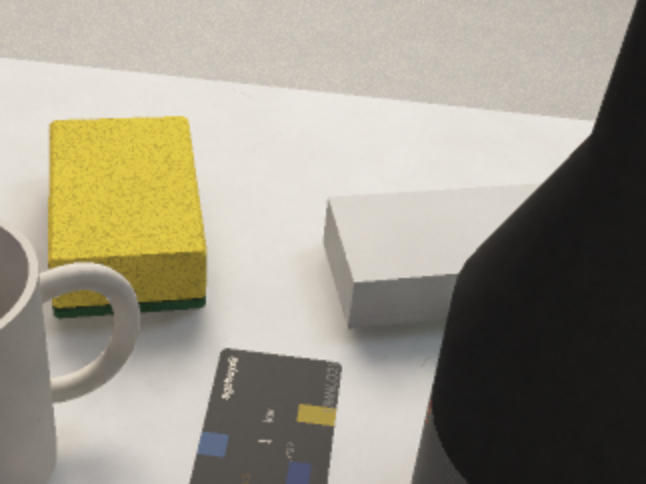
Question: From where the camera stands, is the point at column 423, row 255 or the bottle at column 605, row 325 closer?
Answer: the bottle at column 605, row 325

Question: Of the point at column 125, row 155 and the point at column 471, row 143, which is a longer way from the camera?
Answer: the point at column 471, row 143

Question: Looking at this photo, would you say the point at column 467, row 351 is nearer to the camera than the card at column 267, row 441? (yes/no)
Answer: yes

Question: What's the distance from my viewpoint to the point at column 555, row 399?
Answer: approximately 0.249m

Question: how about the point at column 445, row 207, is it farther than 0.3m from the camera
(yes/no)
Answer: yes

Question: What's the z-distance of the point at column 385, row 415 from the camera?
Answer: approximately 0.489m

